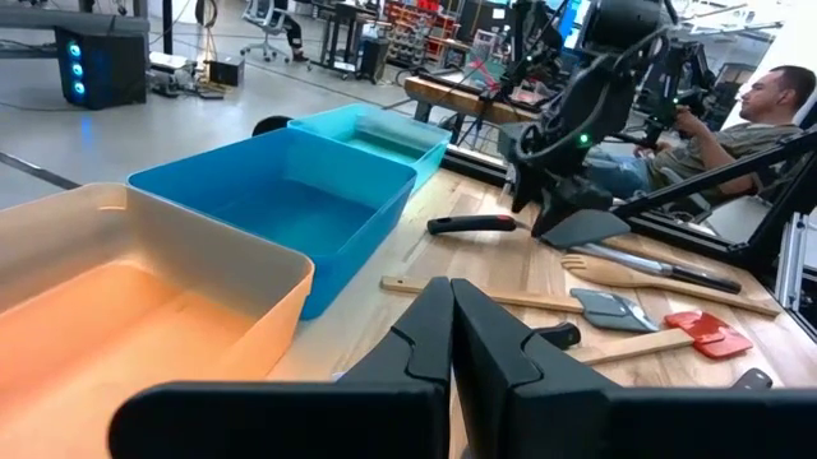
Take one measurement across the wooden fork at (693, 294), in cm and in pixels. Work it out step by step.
Real span ≈ 29.1 cm
Endpoints: (561, 261), (775, 315)
Apparent span = √((775 − 561)² + (315 − 261)²) = 221 px
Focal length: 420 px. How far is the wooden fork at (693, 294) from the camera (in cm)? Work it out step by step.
Depth = focal length × real span / apparent span = 420 × 29.1 / 221 = 55.3 cm
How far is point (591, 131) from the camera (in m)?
0.445
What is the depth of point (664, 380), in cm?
36.9
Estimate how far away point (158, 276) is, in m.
0.322
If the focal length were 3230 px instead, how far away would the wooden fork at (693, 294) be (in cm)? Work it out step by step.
Depth = focal length × real span / apparent span = 3230 × 29.1 / 221 = 425.3 cm
